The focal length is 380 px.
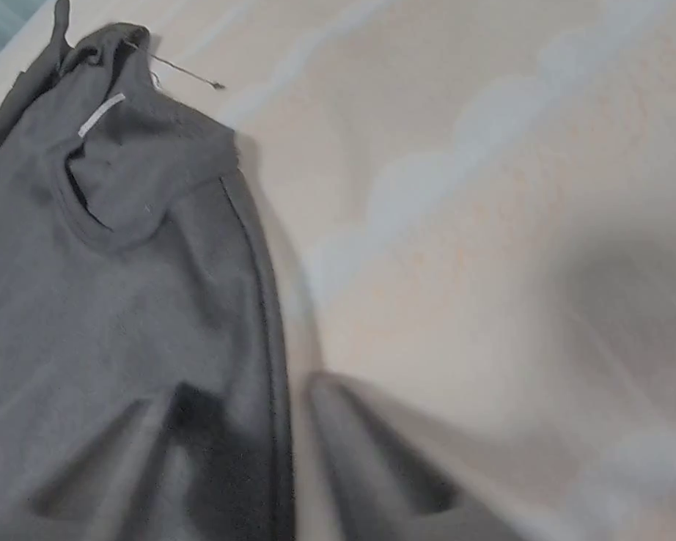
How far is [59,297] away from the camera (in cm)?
16.0

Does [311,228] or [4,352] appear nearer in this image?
[311,228]

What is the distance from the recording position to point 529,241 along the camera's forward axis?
3.06 inches

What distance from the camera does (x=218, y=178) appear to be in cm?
13.5

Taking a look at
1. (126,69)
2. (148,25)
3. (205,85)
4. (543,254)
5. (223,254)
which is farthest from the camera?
(148,25)

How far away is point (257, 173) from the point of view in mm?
119

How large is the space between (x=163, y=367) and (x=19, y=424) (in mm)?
96

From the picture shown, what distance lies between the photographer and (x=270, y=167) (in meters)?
0.115

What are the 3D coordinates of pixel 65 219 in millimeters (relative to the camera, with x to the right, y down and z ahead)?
(-151, -24, 177)

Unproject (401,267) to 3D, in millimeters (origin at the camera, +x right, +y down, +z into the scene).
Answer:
(14, 0, 87)

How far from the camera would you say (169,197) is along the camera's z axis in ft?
0.471

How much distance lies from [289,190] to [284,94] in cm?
4.1

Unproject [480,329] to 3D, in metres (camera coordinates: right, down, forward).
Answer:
(0.028, 0.012, 0.077)

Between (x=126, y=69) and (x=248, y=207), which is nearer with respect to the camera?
(x=248, y=207)

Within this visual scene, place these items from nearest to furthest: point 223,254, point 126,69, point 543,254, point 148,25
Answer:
point 543,254
point 223,254
point 126,69
point 148,25

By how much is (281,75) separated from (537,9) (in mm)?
89

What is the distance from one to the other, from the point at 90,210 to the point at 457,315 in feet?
0.587

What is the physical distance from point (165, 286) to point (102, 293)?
41 mm

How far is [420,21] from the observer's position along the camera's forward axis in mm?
110

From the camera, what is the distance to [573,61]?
8.5cm

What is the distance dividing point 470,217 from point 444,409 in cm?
4.0

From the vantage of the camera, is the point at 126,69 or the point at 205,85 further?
the point at 126,69

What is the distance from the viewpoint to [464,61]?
0.322 ft
